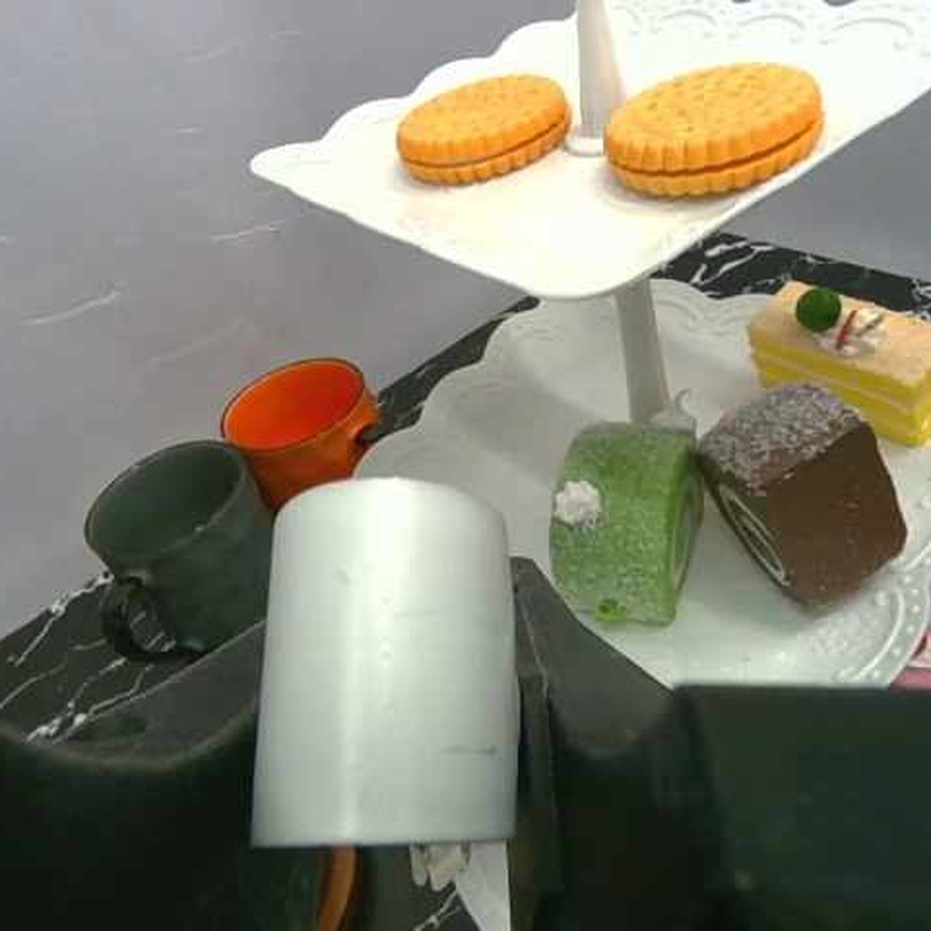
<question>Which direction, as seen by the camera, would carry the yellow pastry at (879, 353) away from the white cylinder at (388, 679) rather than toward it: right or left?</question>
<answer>Right.</answer>
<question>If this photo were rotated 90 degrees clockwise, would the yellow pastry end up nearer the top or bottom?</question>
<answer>Bottom.</answer>
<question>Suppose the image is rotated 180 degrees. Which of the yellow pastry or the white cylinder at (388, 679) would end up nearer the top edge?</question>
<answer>The white cylinder.</answer>
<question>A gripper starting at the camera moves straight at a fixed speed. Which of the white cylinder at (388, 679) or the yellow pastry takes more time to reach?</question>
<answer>The yellow pastry.</answer>
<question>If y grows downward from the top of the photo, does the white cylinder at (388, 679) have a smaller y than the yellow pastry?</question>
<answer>No.</answer>
